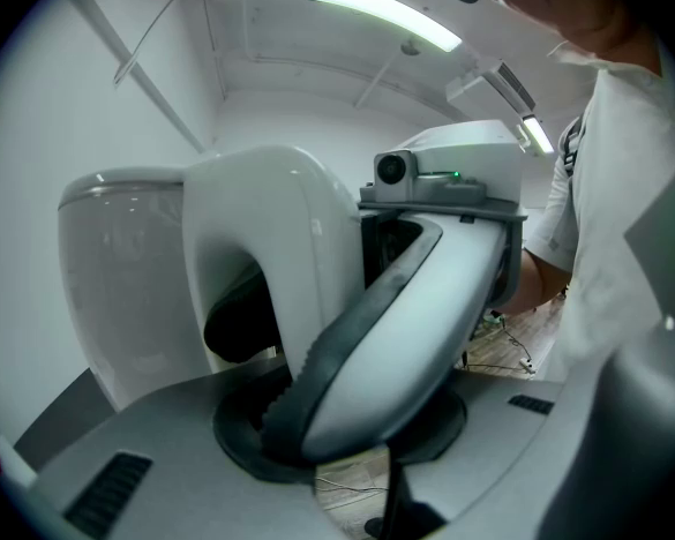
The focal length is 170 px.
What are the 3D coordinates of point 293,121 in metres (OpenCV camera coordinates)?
(-0.512, -1.750, 1.653)

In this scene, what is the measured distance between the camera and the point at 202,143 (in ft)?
3.88

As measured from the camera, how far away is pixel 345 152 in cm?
191.4

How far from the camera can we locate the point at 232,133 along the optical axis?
4.813 ft

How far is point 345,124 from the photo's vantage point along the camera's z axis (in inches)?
72.28

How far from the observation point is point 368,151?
6.540ft

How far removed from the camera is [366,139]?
1.95 meters

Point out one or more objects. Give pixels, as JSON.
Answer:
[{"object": "arched handle", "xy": [274, 242]}]

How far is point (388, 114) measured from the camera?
196.4cm

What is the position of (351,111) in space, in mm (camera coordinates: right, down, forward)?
(187, -2086, 1816)

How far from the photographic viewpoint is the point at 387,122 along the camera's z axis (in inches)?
78.04
